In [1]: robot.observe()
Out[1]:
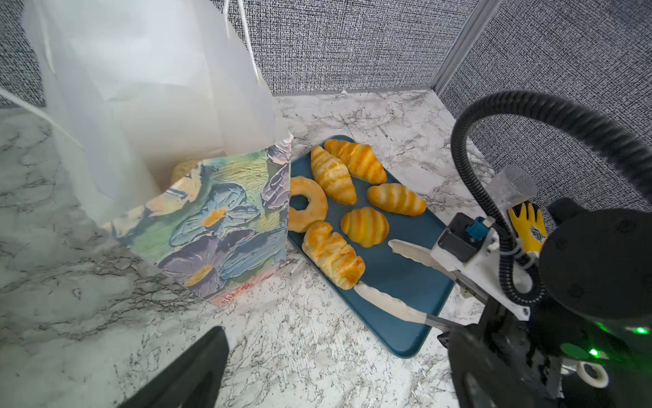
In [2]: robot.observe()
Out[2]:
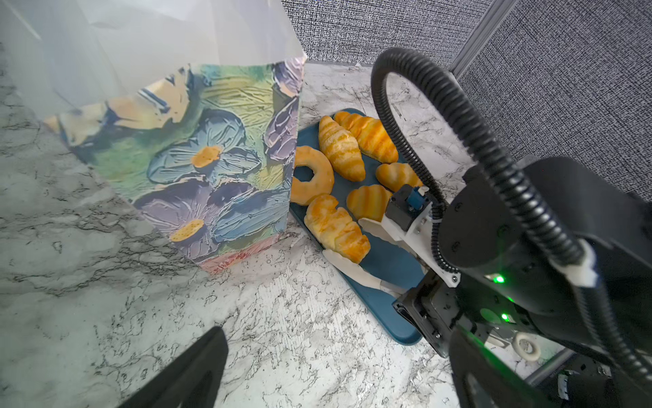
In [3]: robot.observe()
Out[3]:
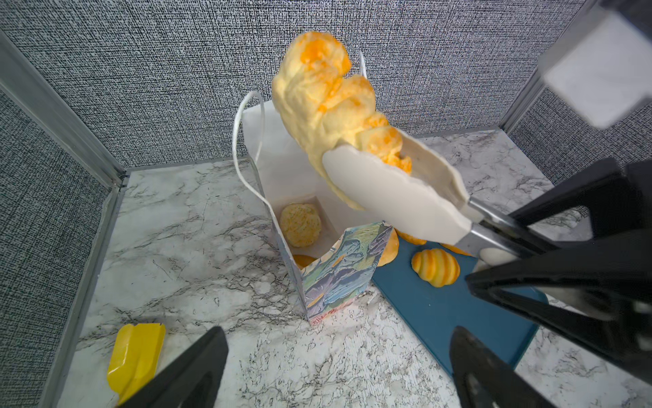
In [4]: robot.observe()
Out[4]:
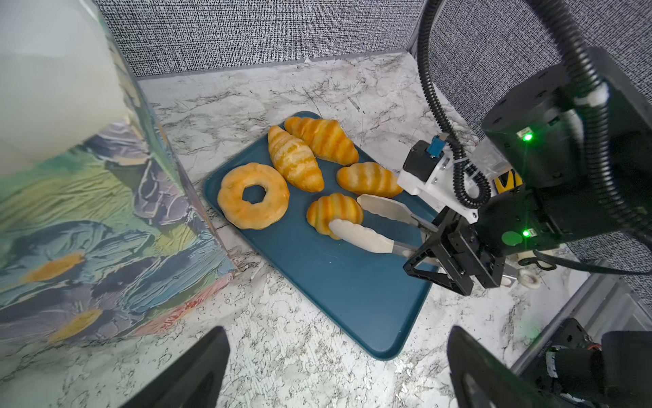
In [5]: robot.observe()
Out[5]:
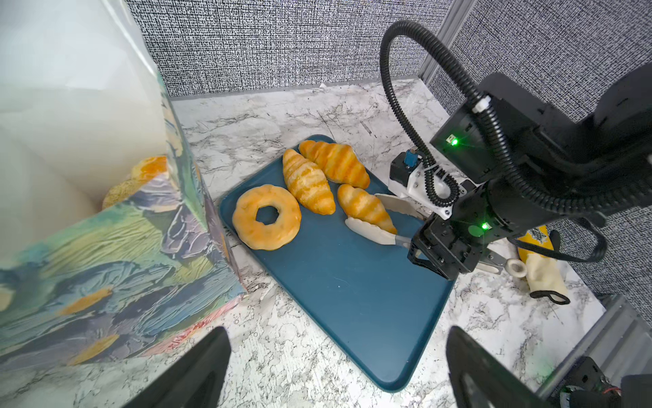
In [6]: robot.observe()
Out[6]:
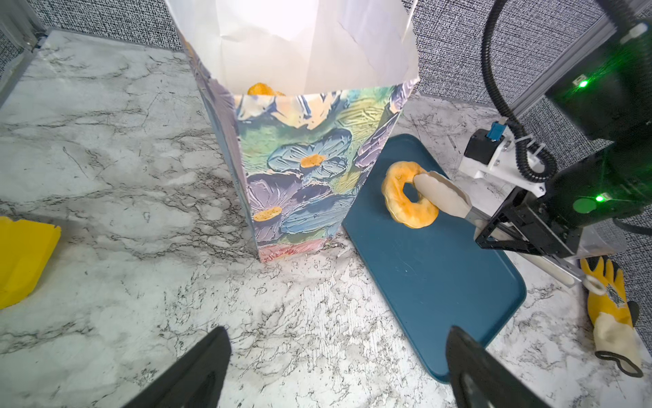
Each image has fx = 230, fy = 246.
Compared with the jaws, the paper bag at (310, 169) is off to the left.
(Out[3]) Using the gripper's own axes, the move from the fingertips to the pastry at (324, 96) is 4 millimetres to the left, 83 millimetres up and 81 millimetres forward.
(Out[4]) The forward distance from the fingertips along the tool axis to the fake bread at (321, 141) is 351 millimetres.
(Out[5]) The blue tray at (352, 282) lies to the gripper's right.
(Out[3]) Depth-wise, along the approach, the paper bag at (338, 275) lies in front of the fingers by 145 millimetres.
